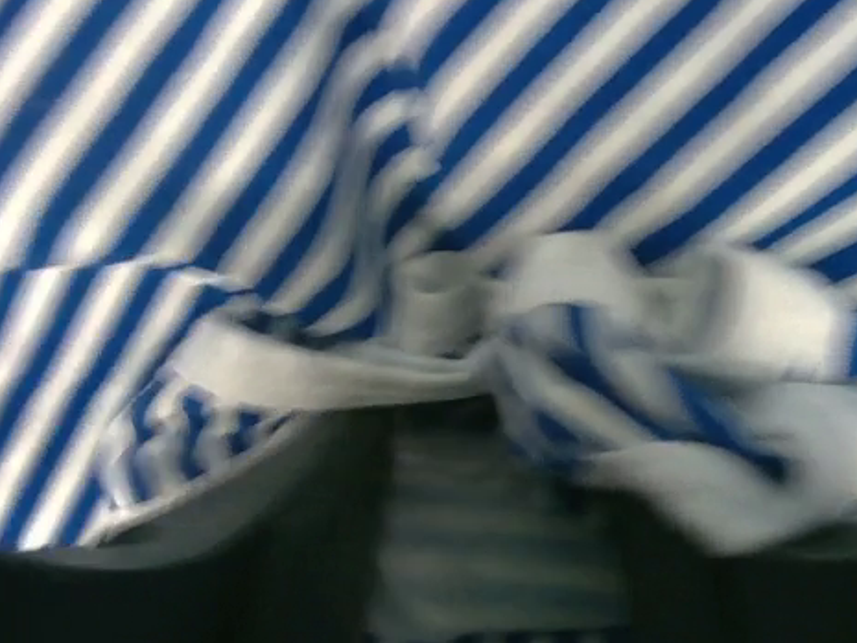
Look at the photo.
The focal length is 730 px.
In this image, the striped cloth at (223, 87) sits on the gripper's left.
